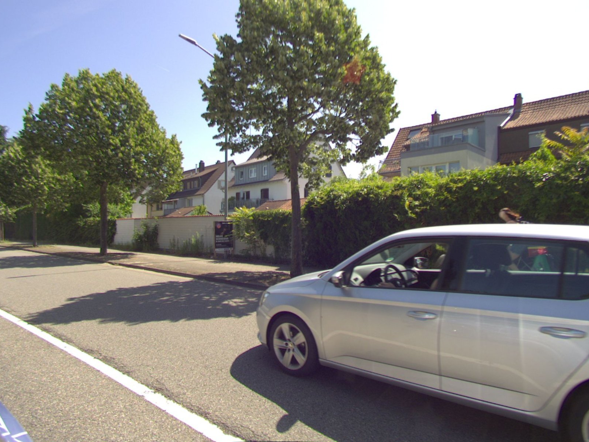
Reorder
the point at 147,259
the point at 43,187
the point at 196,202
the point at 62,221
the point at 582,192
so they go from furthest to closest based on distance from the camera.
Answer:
the point at 196,202
the point at 62,221
the point at 43,187
the point at 147,259
the point at 582,192

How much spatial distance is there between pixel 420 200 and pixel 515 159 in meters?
22.5

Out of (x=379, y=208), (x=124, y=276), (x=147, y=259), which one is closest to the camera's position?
(x=379, y=208)

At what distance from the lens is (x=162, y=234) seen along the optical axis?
20240 mm

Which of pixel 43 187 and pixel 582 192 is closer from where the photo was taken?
pixel 582 192

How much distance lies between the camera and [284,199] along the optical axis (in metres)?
37.1

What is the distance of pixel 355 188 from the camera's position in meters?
13.3

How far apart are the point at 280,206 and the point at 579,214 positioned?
3081 centimetres

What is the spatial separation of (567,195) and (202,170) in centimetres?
5436

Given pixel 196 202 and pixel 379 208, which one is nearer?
pixel 379 208

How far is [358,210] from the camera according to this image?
11312mm

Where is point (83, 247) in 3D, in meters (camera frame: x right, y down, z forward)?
(-16.55, 2.05, 28.26)

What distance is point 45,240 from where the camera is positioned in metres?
35.3

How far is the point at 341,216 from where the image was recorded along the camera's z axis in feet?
36.8

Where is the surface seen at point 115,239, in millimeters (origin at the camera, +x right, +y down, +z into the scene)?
(-12250, 1221, 24729)

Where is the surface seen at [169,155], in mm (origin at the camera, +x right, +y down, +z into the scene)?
(-5694, -2905, 16541)

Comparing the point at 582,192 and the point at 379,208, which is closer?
the point at 582,192

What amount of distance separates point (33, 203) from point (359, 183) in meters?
21.1

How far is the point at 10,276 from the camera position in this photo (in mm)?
12684

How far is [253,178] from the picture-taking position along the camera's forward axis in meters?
40.7

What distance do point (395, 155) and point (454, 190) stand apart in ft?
93.6

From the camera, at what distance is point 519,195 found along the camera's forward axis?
27.0 ft

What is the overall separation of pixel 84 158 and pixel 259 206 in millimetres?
25387
